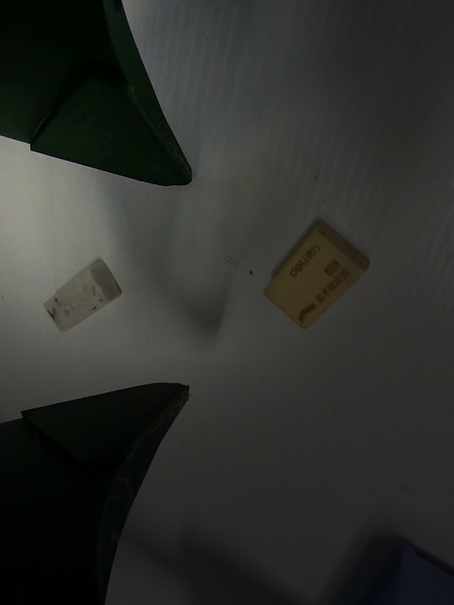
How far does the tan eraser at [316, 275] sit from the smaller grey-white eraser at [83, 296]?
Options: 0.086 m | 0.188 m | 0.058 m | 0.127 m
0.127 m
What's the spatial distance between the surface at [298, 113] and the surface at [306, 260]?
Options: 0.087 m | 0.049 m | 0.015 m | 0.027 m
0.049 m
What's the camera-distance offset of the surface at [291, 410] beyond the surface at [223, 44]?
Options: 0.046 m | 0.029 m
0.046 m
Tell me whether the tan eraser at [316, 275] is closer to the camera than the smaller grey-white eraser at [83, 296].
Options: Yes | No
Yes
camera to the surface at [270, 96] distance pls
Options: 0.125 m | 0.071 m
0.125 m
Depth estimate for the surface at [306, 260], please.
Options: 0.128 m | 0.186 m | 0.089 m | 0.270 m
0.128 m
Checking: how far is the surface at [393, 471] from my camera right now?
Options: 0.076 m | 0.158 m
0.158 m
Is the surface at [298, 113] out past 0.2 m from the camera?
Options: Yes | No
No
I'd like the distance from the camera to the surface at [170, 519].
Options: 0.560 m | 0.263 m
0.263 m
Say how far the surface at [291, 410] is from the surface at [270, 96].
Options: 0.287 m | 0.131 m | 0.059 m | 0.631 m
0.131 m
